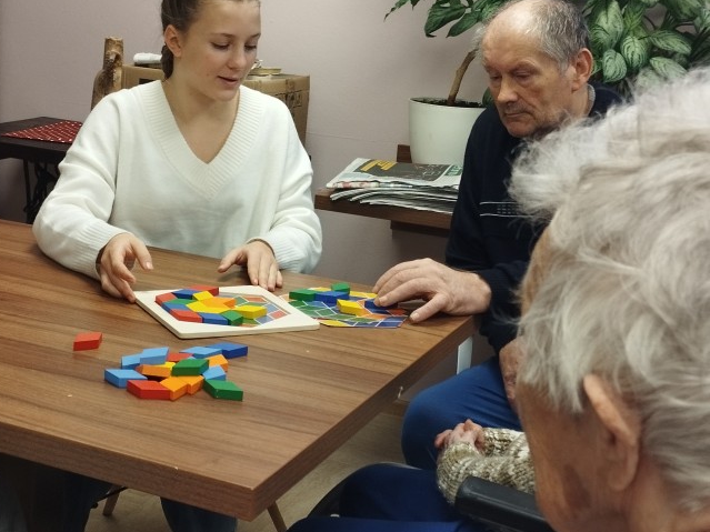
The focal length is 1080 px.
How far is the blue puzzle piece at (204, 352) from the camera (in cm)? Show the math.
Edges: (181, 352), (222, 350)
Actual span: about 5.7 cm
Apparent span = sqrt((222 - 181)^2 + (352 - 350)^2) = 41 px
Distance = focal length * actual span / apparent span = 1080 * 5.7 / 41 = 150.1 cm
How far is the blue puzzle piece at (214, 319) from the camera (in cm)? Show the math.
Edges: (201, 317), (229, 321)
Actual span: about 4.4 cm
Apparent span = sqrt((229 - 201)^2 + (321 - 317)^2) = 28 px
Distance = focal length * actual span / apparent span = 1080 * 4.4 / 28 = 169.7 cm
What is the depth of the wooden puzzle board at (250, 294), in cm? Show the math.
Edges: (135, 292), (319, 327)
Actual span: about 29.2 cm
Apparent span = sqrt((319 - 135)^2 + (327 - 292)^2) = 187 px
Distance = focal length * actual span / apparent span = 1080 * 29.2 / 187 = 168.6 cm
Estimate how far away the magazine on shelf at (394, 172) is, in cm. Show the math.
Edges: (339, 173), (461, 171)
Actual span: about 34.2 cm
Apparent span = sqrt((461 - 339)^2 + (173 - 171)^2) = 122 px
Distance = focal length * actual span / apparent span = 1080 * 34.2 / 122 = 302.8 cm
